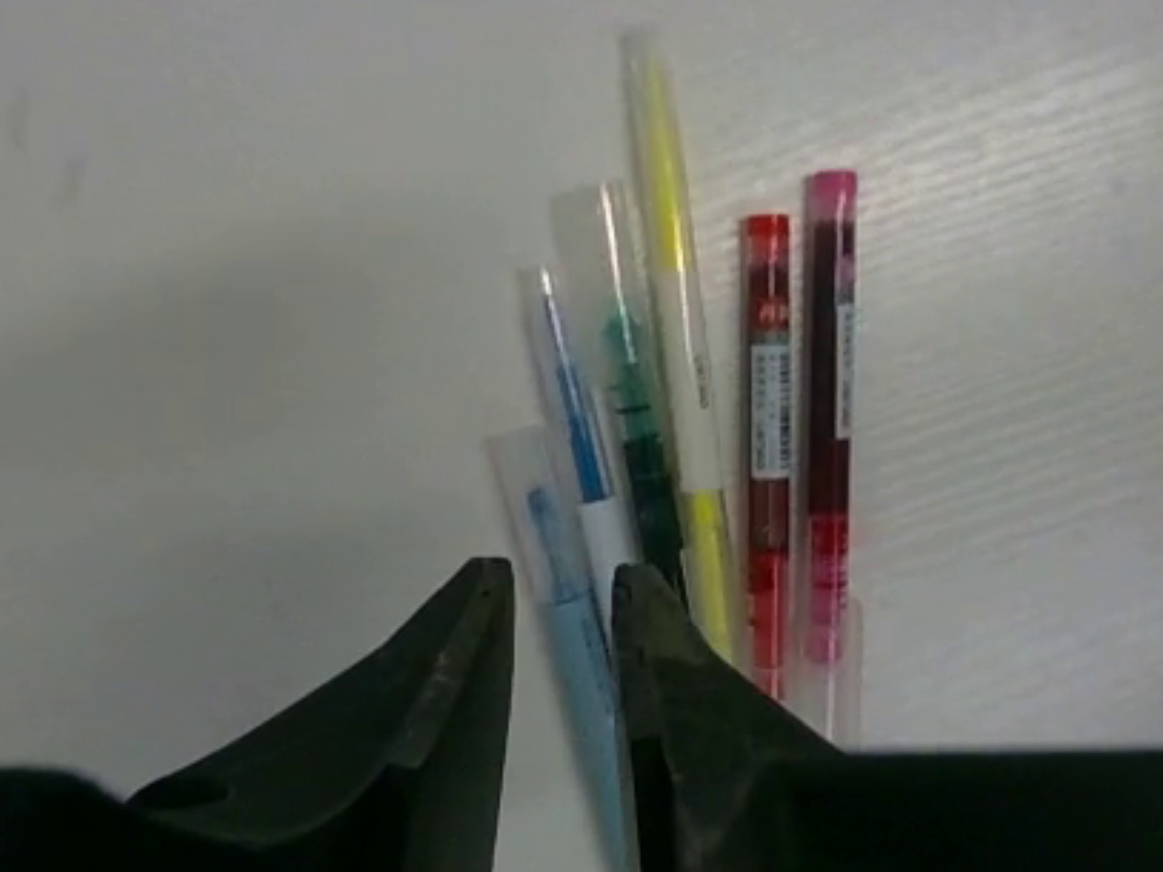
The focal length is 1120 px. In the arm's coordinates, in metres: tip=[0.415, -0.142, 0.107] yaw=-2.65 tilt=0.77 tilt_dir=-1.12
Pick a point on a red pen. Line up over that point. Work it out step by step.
Red pen: pixel (832, 187)
Going straight down, the gripper lands at: (559, 480)
Error right in the picture ≈ 0.059 m
Error up in the picture ≈ 0.064 m
Picture right, in the arm's axes = (cos(yaw), sin(yaw)) = (cos(-2.65), sin(-2.65)) = (-0.882, -0.472)
Picture up, in the arm's axes = (-sin(yaw), cos(yaw)) = (0.472, -0.882)
Move = error right · picture right + error up · picture up = 0.059 · (-0.882, -0.472) + 0.064 · (0.472, -0.882) = (-0.022, -0.084) m
Goal = tip + move = (0.415, -0.142) + (-0.022, -0.084) = (0.393, -0.226) m
Distance to move = √((-0.022)² + (-0.084)²) = 0.087 m
Lined up before moving (within 0.02 m)? 0.087 ≥ 0.02, so no
